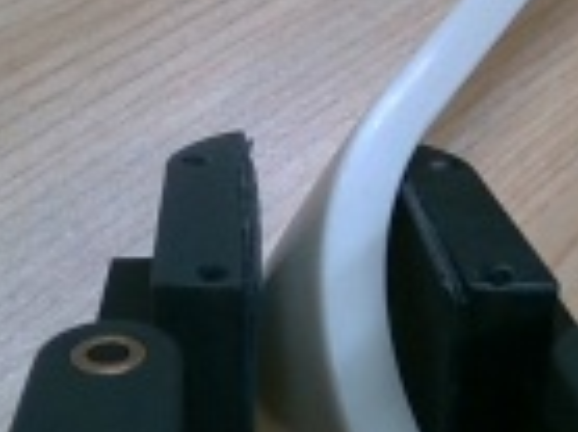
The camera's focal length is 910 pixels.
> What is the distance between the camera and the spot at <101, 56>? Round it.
It's roughly 12 cm from the lens.
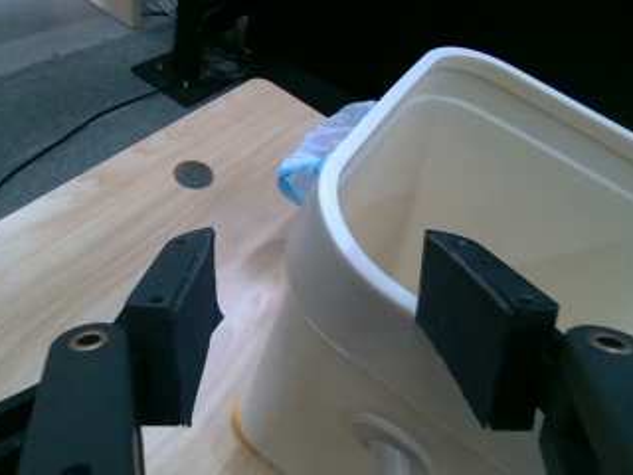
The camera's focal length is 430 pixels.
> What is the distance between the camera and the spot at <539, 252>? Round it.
It's roughly 27 cm from the lens.
